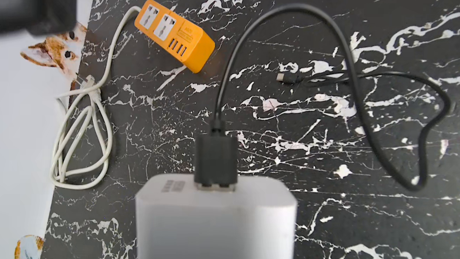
[request] how wide the orange power strip at column 173, row 33 is? No need to be exact.
[reply] Probably around 48 mm.
[request] Give me the range from the camera to the orange power strip at column 173, row 33. No need to be exact.
[reply] The depth is 334 mm.
